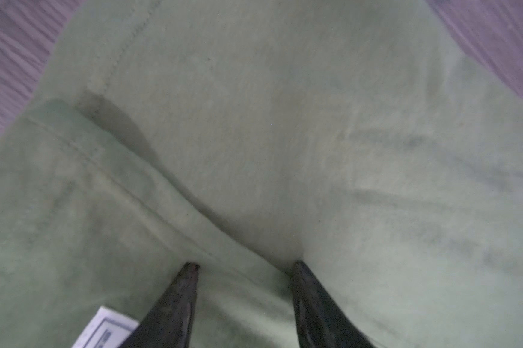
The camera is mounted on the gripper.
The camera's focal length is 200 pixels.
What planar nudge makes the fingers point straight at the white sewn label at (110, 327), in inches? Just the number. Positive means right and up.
[-2.1, -0.3]
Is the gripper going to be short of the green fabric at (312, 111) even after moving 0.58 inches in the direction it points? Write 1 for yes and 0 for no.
1
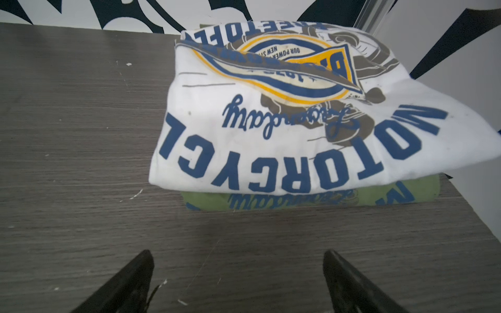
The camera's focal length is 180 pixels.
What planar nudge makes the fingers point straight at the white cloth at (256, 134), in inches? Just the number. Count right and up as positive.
[+0.5, +1.8]
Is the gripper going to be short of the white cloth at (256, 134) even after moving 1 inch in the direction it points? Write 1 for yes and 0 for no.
1
